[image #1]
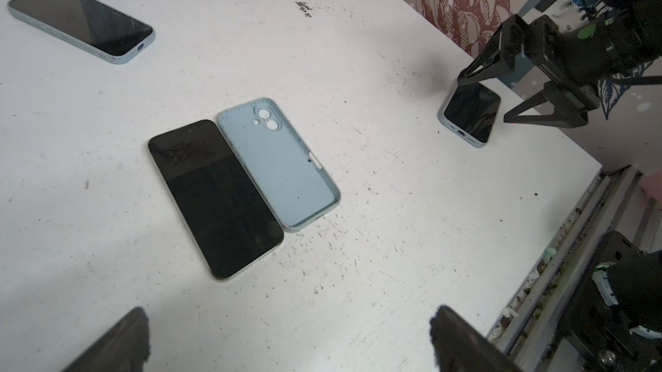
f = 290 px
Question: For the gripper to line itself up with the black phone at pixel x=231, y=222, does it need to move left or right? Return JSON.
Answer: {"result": "left"}

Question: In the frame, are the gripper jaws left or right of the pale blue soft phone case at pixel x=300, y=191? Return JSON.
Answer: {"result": "left"}

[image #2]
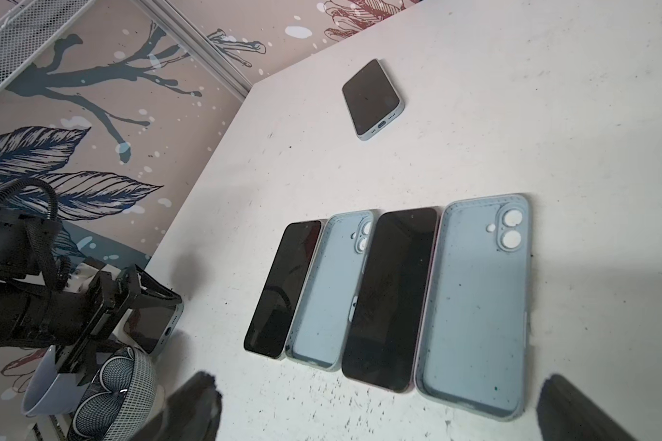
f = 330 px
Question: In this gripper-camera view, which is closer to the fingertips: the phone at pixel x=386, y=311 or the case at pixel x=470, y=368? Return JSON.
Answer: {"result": "case"}

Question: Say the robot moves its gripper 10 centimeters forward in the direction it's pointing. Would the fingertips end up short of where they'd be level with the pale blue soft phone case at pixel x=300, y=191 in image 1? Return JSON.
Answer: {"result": true}

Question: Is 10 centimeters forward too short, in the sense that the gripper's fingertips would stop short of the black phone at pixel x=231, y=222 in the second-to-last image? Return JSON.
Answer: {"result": true}

